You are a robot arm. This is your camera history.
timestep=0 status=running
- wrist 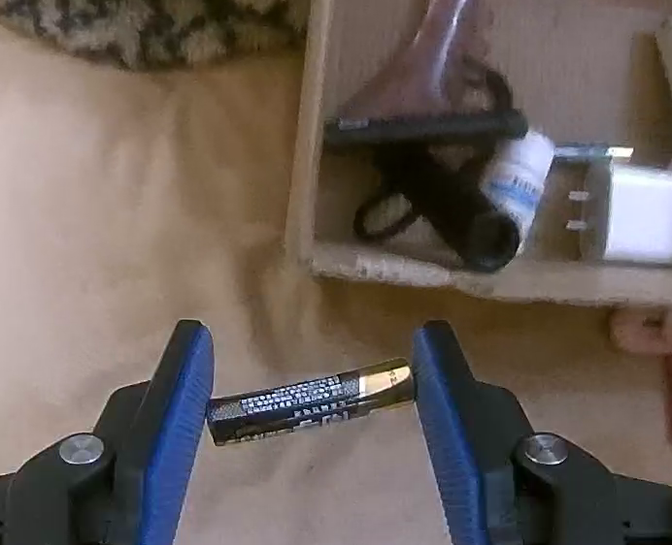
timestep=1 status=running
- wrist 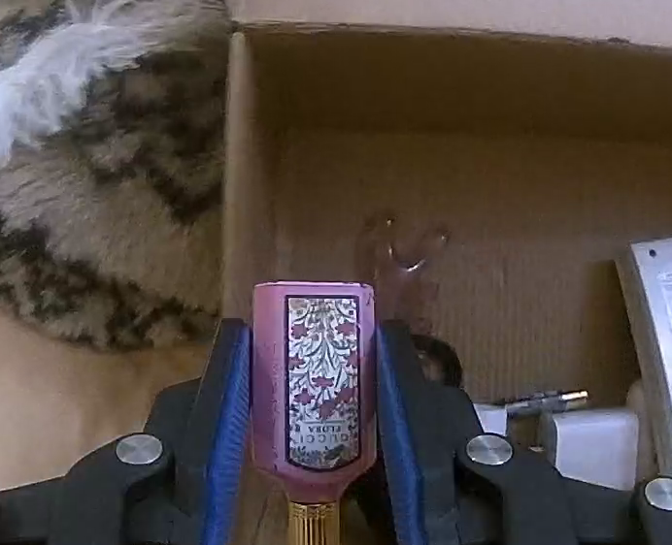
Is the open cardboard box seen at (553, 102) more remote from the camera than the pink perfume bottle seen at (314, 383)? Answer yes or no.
Yes.
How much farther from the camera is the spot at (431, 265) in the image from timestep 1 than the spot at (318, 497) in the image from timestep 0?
60 millimeters.
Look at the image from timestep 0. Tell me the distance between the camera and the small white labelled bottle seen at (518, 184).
224 millimeters.
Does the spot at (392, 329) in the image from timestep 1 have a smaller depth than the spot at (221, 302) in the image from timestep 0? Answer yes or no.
Yes.
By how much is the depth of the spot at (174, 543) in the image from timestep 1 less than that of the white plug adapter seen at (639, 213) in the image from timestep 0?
157 millimeters.
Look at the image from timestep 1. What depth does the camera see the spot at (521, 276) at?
268 millimeters.
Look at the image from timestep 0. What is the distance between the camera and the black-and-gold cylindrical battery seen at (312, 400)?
116 millimeters.
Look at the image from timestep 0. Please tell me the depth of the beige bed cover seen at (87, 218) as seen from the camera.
223 millimeters.
